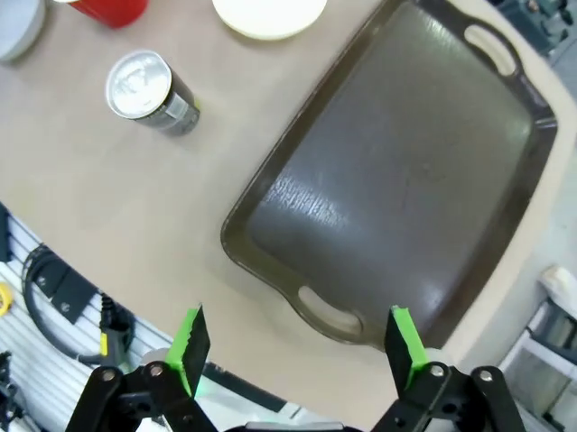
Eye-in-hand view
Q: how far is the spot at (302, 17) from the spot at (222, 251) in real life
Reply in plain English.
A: The spot at (302, 17) lies at a distance from the spot at (222, 251) of about 24.8 centimetres.
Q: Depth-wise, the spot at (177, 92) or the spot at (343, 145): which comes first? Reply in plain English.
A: For the spot at (177, 92) versus the spot at (343, 145), closer to the camera is the spot at (177, 92).
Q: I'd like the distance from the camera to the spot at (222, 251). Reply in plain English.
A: The distance between the lens and the spot at (222, 251) is 33.7 centimetres.
